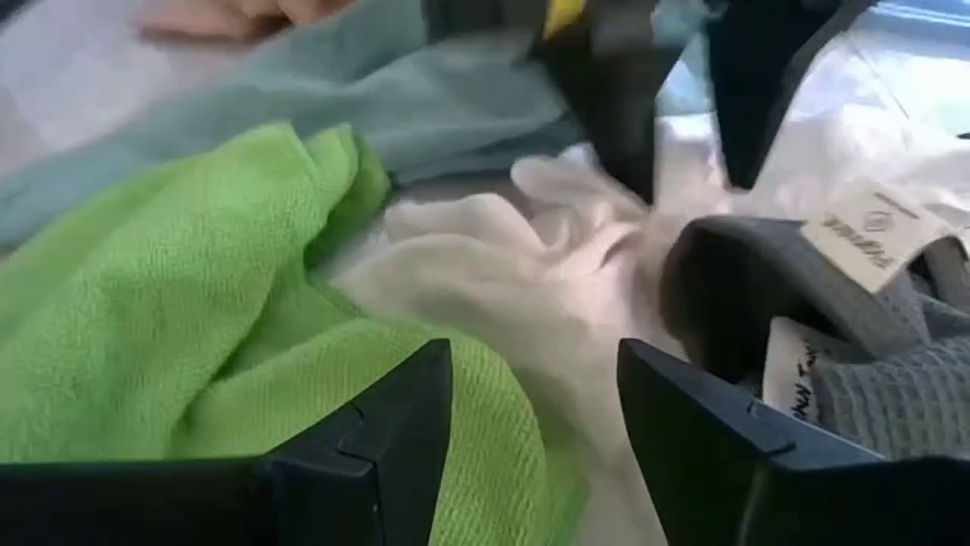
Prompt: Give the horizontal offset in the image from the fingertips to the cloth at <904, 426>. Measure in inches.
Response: Something like 3.2 in right.

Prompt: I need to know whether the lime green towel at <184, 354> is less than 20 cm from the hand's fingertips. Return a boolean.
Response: true

